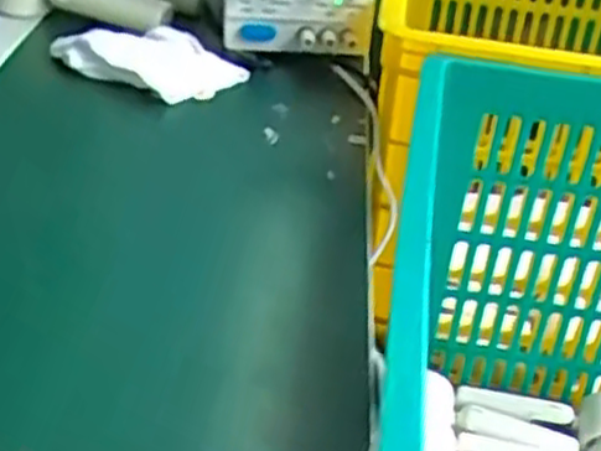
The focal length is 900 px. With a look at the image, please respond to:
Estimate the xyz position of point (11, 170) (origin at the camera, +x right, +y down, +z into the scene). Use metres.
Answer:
(-0.205, -0.039, 0.655)

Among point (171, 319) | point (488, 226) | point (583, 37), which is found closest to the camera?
point (171, 319)

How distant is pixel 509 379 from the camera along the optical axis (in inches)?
33.24

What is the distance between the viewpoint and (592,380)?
81.3 cm

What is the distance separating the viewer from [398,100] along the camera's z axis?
2.338 ft

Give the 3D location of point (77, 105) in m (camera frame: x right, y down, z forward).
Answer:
(-0.171, -0.092, 0.707)

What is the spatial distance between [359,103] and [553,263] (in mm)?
213

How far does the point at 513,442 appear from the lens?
0.757 m

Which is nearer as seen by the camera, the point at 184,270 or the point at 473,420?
the point at 184,270

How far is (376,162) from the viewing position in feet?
2.291

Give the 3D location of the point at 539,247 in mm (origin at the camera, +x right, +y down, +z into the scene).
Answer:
(200, 18, 745)

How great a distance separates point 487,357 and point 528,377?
0.162 ft

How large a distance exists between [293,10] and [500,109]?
8.25 inches

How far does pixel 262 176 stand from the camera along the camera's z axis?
644mm

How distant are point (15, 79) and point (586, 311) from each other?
0.518 metres

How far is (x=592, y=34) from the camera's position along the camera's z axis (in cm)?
113.0

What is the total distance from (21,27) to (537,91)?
1.490 ft

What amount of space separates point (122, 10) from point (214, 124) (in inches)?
7.39

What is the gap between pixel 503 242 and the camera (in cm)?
74.6

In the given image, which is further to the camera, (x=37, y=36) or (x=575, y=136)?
(x=37, y=36)

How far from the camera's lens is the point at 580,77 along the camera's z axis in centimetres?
66.8

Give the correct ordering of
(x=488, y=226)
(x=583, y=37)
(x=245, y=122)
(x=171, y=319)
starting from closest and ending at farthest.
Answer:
(x=171, y=319)
(x=245, y=122)
(x=488, y=226)
(x=583, y=37)

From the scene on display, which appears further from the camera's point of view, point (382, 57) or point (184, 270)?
point (382, 57)
